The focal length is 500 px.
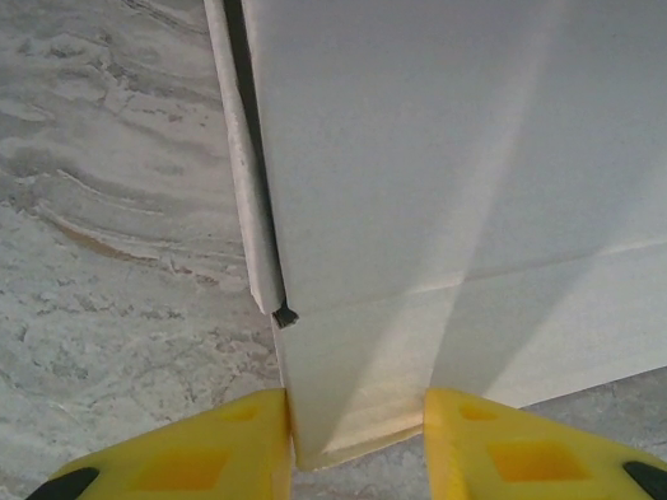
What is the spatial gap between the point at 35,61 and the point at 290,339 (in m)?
0.09

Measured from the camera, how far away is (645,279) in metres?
0.11

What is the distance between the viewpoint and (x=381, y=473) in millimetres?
136

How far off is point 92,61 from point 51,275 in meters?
0.05

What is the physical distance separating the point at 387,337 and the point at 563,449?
0.113 ft

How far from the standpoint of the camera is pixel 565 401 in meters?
0.15

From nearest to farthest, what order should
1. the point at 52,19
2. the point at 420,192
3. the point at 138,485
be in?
1. the point at 138,485
2. the point at 420,192
3. the point at 52,19

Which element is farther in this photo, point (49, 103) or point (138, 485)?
point (49, 103)

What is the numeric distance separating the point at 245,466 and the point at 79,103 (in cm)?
9.0

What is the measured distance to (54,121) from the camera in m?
0.11

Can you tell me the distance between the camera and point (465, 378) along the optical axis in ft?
0.33

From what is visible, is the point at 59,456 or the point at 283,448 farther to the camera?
the point at 59,456

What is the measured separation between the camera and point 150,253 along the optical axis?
0.12 m

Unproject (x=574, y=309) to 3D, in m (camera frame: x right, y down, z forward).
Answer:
(0.050, 0.012, 0.102)

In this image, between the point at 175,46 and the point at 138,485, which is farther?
the point at 175,46

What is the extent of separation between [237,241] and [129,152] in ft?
0.11

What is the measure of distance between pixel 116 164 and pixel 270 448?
7.6 cm

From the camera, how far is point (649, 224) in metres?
0.10

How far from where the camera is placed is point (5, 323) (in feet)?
0.37

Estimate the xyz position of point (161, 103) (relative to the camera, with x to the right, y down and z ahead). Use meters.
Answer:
(-0.041, -0.035, 0.117)

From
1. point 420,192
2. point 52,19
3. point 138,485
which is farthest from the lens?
point 52,19

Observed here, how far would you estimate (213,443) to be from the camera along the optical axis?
2.86 inches

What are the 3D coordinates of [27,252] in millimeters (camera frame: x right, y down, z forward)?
(-68, 1, 113)
